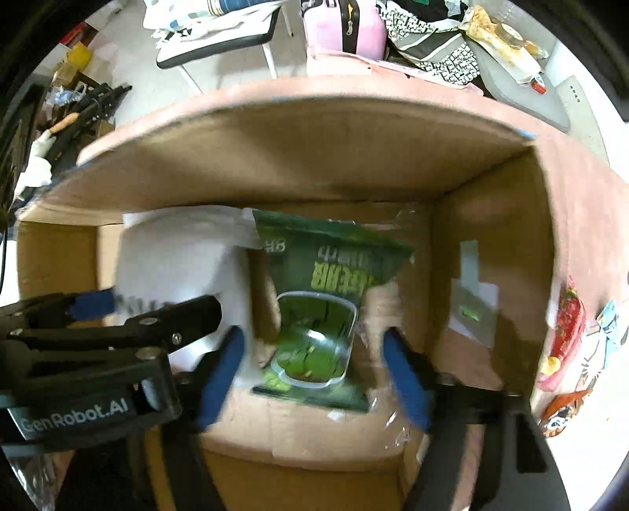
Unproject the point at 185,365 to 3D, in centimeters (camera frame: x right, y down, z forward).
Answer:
(-7.9, 6.2, 12.8)

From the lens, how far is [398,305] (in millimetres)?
155

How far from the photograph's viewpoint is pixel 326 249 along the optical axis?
0.110 m

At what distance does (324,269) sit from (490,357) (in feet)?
0.288

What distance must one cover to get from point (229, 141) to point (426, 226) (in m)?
0.131

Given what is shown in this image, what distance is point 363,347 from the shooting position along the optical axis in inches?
6.28

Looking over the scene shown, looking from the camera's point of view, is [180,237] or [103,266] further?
[103,266]

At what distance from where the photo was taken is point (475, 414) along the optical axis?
54mm

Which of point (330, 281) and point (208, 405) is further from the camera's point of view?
point (330, 281)

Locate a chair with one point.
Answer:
(220,43)

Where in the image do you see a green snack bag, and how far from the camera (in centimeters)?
[318, 314], 10.9 centimeters

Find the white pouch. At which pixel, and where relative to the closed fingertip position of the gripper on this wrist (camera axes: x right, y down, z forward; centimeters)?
(177, 259), offset (-7.5, -4.1, -1.1)

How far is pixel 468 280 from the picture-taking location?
0.105 metres

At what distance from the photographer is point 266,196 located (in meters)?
0.140

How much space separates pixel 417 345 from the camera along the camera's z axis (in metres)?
0.155

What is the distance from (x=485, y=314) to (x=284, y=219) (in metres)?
0.106

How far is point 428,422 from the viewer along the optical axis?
2.36 inches

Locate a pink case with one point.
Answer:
(346, 28)

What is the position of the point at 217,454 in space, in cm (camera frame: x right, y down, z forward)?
(-9.6, 19.1, 17.8)

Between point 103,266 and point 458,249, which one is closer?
point 458,249

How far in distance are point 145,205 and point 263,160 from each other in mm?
100
